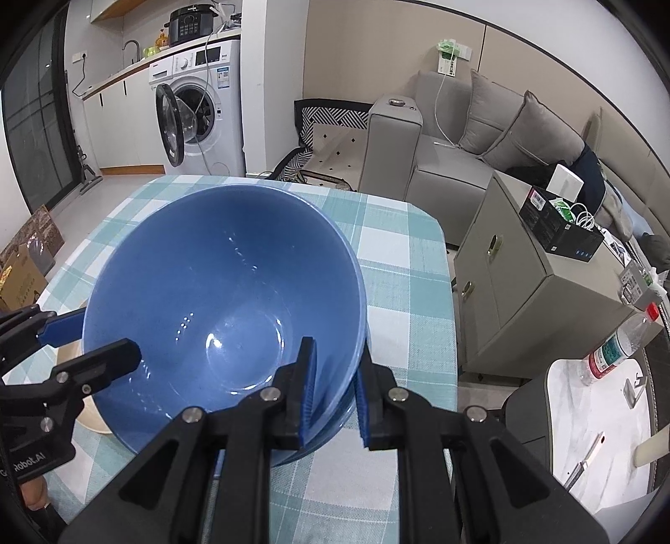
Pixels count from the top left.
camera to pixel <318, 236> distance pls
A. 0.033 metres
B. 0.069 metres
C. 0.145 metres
C
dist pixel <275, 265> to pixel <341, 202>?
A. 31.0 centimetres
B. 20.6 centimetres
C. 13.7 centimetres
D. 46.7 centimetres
A
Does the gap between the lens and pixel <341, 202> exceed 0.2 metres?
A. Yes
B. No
A
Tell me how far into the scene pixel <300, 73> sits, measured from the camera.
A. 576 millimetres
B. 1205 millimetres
B
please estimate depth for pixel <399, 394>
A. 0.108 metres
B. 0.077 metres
B
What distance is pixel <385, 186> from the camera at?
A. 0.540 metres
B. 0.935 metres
B
